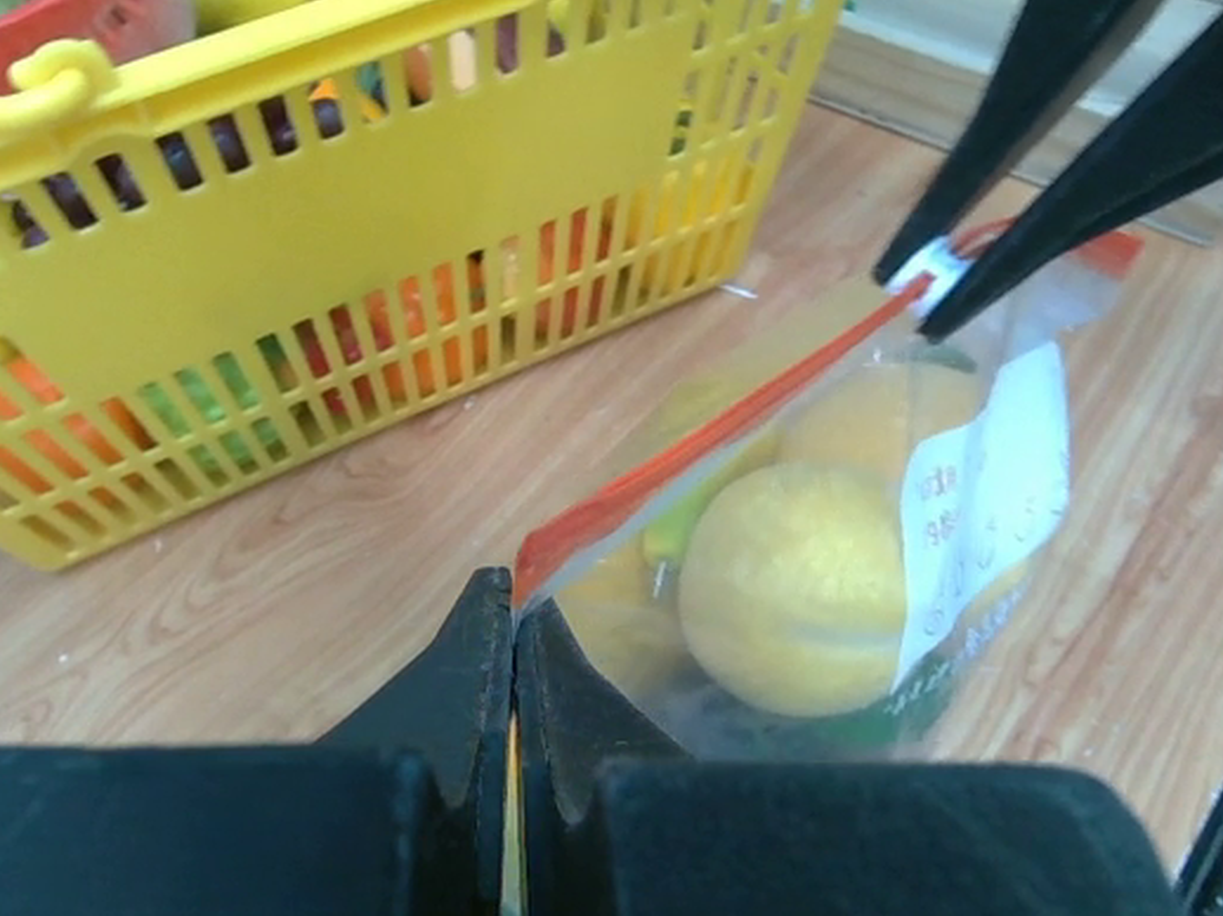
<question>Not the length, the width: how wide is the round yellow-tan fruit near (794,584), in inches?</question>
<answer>1.9</answer>
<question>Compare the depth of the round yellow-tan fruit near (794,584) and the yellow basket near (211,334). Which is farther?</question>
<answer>yellow basket</answer>
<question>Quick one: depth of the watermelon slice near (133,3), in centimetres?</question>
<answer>37.6</answer>
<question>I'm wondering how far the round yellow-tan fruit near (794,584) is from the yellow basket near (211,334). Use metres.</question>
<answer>0.234</answer>
